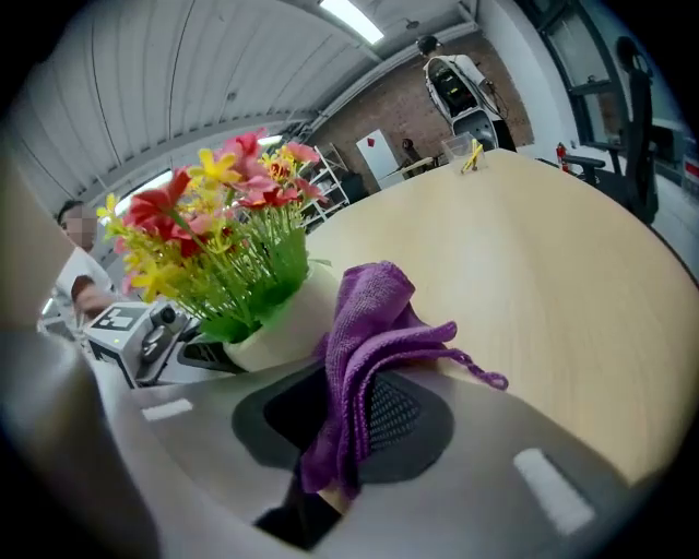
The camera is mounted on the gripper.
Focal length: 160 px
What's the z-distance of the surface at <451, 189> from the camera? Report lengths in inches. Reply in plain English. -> The estimated depth of the surface at <451, 189> from the camera is 13.7 in.
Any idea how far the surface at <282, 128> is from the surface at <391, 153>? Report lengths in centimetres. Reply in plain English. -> The 3D distance between the surface at <282, 128> and the surface at <391, 153> comes to 273.2 cm.
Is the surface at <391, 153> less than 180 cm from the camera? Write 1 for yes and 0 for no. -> 0
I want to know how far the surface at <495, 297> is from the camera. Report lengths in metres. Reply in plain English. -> The surface at <495, 297> appears at a camera distance of 0.108 m.
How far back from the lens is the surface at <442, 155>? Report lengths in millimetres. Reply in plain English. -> The surface at <442, 155> lies at roughly 2474 mm from the camera.
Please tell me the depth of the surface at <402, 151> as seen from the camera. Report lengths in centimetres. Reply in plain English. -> The distance between the lens and the surface at <402, 151> is 293.9 cm.
